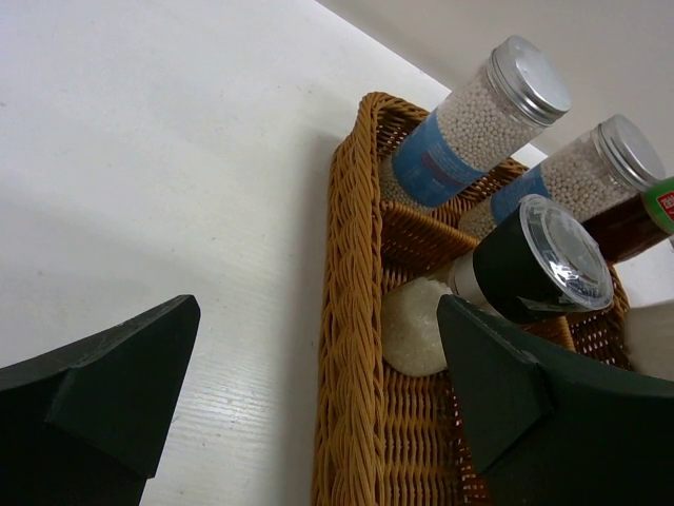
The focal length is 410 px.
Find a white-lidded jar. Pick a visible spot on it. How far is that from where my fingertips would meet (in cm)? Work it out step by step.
Where the fingertips would meet: pixel (316, 304), depth: about 14.9 cm
White-lidded jar: pixel (516, 95), depth: about 23.6 cm
Ahead = object depth - fingertip depth = 23.6 - 14.9 = 8.7 cm
Right of the fingertips: about 11.3 cm
Down from the fingertips: about -11.1 cm
Total distance = sqrt(ahead^2 + right^2 + down^2) = sqrt(8.7^2 + 11.3^2 + (-11.1)^2) = 18.1 cm
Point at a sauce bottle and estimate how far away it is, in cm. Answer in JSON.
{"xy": [639, 221], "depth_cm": 31.2}
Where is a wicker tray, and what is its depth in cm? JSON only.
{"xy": [392, 447], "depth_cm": 24.7}
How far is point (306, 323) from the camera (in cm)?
26.9
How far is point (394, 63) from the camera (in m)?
0.51
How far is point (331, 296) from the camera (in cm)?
26.9
